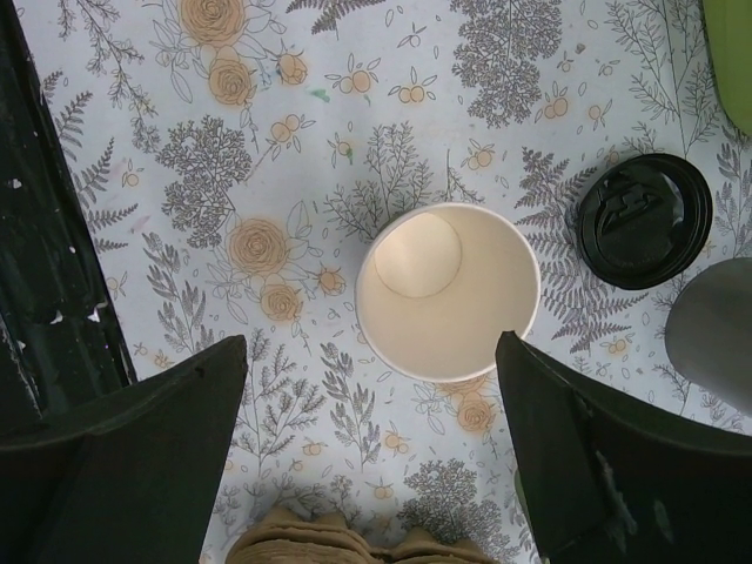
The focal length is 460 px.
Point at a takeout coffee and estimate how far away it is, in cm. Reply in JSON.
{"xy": [452, 311], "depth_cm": 30.2}
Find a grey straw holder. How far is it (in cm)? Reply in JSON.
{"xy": [719, 330], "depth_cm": 30.3}
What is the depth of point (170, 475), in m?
0.096
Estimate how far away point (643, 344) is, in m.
0.351
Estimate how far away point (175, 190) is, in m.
0.303
